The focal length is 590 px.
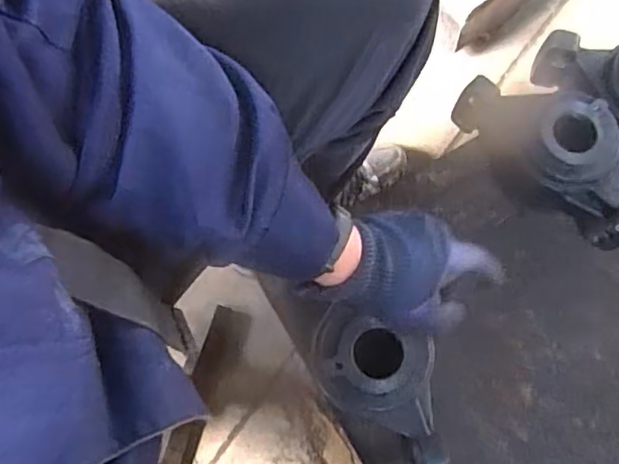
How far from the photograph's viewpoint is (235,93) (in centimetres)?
31.4

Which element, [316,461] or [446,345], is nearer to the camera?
[446,345]

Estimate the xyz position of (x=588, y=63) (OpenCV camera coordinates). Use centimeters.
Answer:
(31.1, -18.8, 64.4)

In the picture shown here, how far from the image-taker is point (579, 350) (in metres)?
0.632

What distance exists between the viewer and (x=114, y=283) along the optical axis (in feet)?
0.981

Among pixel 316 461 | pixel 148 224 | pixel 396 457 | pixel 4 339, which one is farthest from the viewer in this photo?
pixel 316 461

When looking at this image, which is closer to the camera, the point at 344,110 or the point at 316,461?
the point at 344,110

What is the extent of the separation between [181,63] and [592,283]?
53.5 centimetres

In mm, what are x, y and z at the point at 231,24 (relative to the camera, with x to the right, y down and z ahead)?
(-44, -118, 340)

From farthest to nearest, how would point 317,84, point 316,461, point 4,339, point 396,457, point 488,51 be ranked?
1. point 488,51
2. point 316,461
3. point 396,457
4. point 317,84
5. point 4,339

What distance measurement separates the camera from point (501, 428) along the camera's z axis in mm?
613

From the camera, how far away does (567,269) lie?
2.118 feet

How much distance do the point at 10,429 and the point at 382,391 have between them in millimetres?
386

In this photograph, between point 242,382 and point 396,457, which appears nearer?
point 396,457

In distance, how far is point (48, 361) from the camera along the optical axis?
0.193 m

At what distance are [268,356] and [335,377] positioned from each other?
0.249 metres

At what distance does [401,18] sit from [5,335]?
10.34 inches

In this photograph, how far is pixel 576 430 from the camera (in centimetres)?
60.9

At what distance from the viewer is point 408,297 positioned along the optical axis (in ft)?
1.367

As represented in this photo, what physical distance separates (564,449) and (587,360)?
9.7cm

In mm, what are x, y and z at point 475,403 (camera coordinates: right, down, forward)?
(176, 181, 622)

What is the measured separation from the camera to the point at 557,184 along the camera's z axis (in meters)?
0.599
